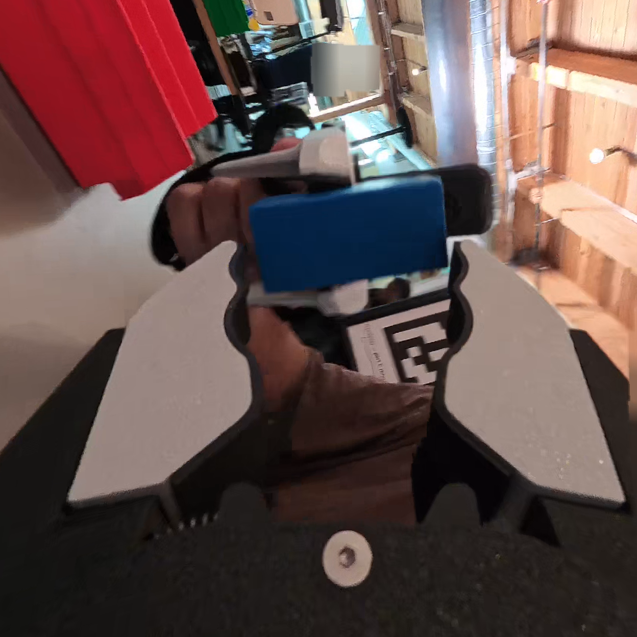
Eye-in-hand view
is the spot at pixel (195, 33) behind the blue rectangular block located at (348, 234) depth-wise
Write 1 for yes and 0 for no. -> 1
Which one is deeper in the image, the spot at pixel (285, 37) or the spot at pixel (577, 17)? -> the spot at pixel (285, 37)
Depth of the spot at pixel (585, 381) from the viewer? -> 0.075 m
